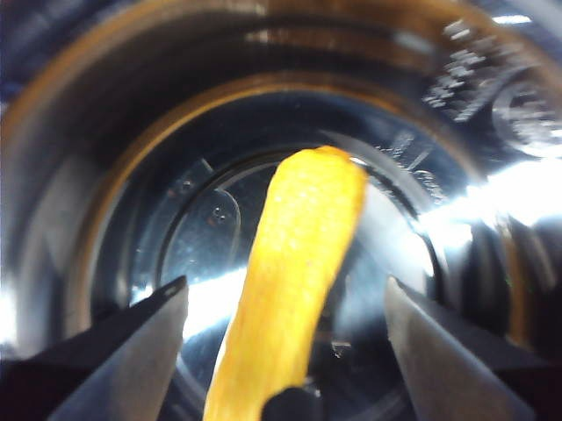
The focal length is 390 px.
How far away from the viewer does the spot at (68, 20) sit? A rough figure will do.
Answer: 11 cm
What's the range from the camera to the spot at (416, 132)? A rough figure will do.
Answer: 16 cm
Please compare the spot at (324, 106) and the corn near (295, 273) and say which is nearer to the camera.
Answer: the corn near (295, 273)
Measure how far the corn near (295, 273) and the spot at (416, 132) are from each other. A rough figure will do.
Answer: 8 cm
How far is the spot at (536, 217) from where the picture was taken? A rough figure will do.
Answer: 14 cm
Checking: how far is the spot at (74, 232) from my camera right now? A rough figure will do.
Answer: 15 cm
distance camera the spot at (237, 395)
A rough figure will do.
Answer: 13 cm
